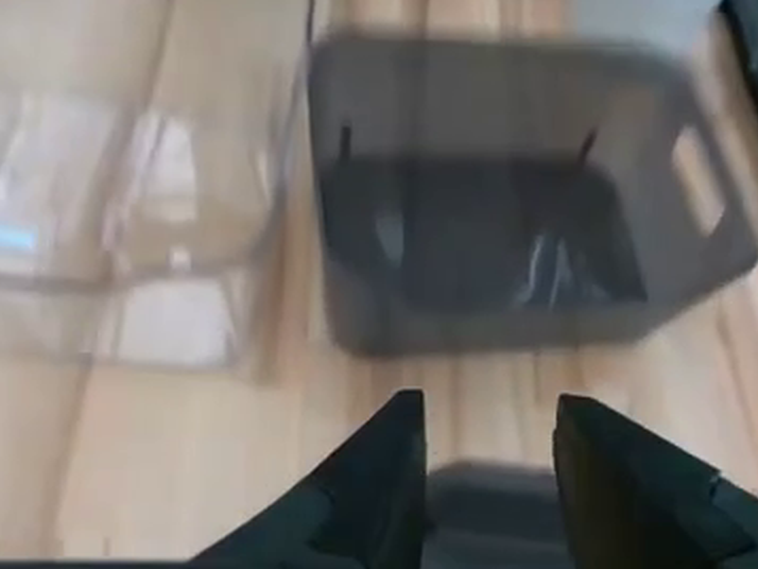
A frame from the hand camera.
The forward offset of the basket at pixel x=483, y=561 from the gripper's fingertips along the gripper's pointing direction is one hundred forty-two millimetres.
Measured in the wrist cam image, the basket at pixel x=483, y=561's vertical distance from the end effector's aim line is one hundred fifty-six millimetres down.
